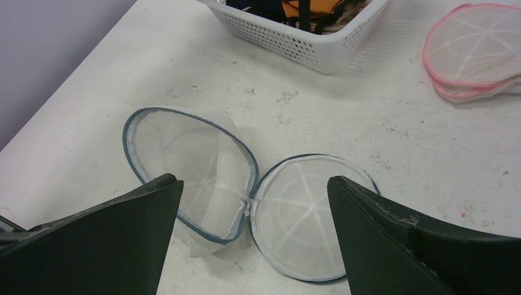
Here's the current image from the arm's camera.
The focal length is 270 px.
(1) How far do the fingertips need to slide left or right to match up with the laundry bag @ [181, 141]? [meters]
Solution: 0.108 left
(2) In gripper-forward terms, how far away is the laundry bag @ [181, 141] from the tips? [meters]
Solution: 0.172
